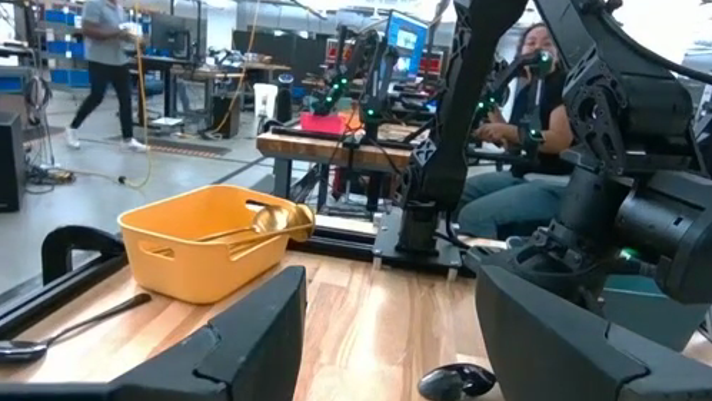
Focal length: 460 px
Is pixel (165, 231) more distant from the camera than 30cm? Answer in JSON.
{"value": true}
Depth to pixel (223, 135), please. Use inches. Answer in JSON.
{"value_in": 220.2}
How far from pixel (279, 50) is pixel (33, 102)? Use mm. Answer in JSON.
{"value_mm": 2451}
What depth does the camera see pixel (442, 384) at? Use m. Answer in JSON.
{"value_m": 0.400}
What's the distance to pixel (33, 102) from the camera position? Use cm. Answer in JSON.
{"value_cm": 371.7}
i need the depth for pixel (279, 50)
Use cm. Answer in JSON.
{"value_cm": 518.6}
